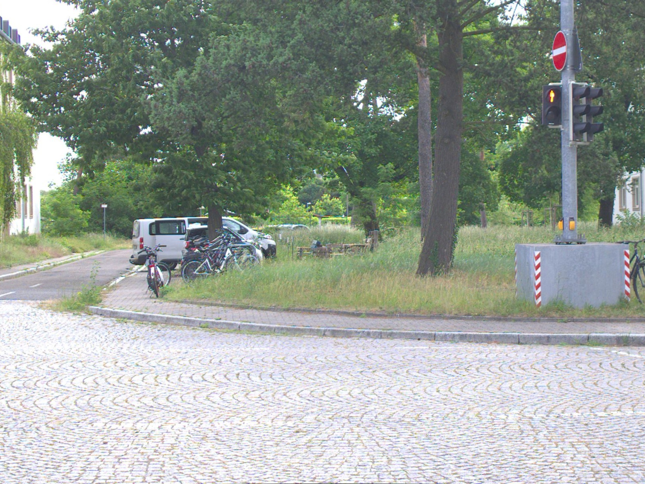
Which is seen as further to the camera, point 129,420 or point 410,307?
point 410,307

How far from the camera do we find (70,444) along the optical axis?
30.9 ft

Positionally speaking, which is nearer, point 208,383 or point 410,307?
point 208,383

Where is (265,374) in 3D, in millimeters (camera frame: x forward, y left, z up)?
(13585, 556, -1299)

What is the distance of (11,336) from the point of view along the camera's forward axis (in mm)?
19058

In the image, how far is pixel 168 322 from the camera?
22.0 m

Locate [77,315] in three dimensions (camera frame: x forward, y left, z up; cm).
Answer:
(2374, 420, -125)

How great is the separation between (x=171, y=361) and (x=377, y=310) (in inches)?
278

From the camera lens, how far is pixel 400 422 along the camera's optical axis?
1039 cm

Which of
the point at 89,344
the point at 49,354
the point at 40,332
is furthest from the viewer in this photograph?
the point at 40,332

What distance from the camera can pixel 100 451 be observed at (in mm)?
9305

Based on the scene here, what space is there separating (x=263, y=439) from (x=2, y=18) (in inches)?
2529

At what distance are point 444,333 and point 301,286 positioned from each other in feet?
22.1

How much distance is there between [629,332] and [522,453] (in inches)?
374

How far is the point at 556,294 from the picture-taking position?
66.1ft

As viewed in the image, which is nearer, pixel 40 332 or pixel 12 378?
pixel 12 378

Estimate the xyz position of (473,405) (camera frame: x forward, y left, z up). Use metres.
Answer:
(11.36, -1.25, -1.33)

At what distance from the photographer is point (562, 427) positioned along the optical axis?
10121mm

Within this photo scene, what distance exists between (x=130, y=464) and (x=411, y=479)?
1.86 metres

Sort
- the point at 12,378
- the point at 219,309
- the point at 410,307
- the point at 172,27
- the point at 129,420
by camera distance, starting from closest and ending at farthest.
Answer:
the point at 129,420 → the point at 12,378 → the point at 410,307 → the point at 219,309 → the point at 172,27

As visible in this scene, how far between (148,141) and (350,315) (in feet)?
67.6

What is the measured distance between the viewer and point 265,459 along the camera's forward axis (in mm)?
8898

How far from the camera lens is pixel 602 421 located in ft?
34.0
